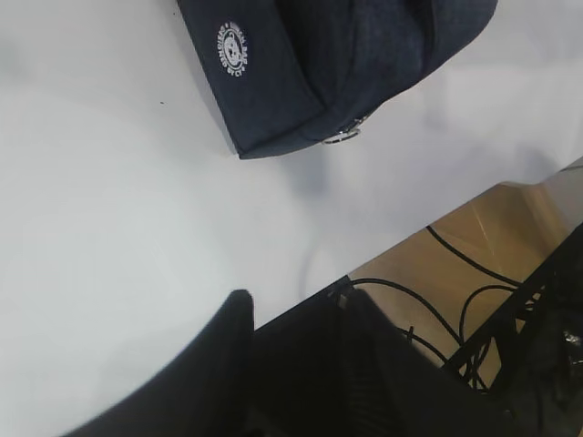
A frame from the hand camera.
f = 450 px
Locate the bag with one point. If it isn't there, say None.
(301, 65)

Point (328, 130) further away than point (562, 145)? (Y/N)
N.

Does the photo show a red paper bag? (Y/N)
N.

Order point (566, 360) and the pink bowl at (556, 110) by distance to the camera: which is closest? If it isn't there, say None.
None

